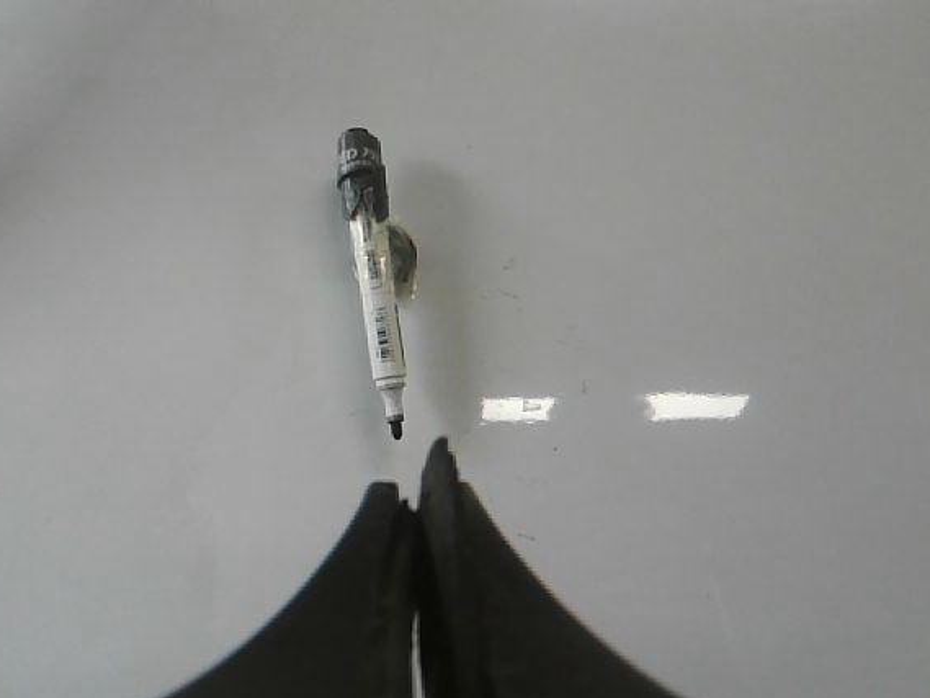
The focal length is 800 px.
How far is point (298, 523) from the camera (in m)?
0.355
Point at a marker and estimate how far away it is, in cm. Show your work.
Pixel: (358, 213)
Endpoints: (355, 128), (388, 422)
Size in the image = sqrt((388 - 355)**2 + (422 - 128)**2) = 296 px
True size ~ 12.1 cm
Depth = focal length * true size / size in the image = 800 * 12.1 / 296 = 32.7 cm
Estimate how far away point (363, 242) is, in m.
0.303
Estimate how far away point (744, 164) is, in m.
0.377
